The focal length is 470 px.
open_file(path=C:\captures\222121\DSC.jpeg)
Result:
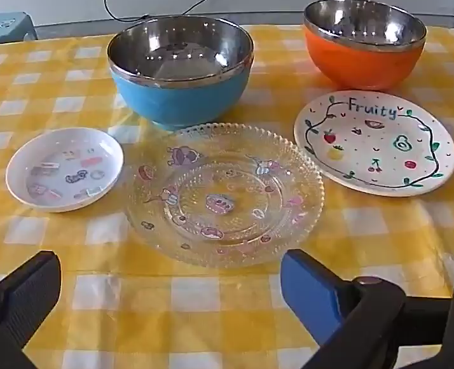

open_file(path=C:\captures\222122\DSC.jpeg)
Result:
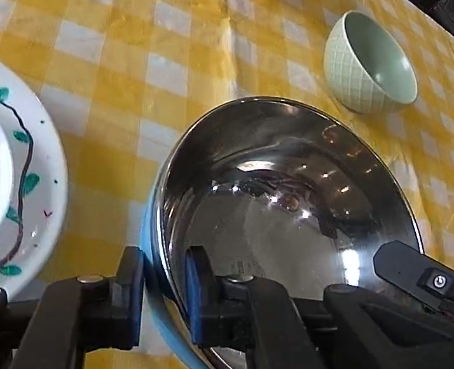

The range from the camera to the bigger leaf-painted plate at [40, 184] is 21.0 centimeters.
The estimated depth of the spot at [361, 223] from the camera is 20.8 centimeters.
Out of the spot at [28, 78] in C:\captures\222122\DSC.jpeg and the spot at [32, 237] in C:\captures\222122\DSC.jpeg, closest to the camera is the spot at [32, 237] in C:\captures\222122\DSC.jpeg.
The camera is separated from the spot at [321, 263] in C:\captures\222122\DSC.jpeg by 20.2 centimeters.
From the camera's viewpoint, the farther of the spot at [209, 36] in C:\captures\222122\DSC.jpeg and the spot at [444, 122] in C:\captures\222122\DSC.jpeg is the spot at [444, 122] in C:\captures\222122\DSC.jpeg.
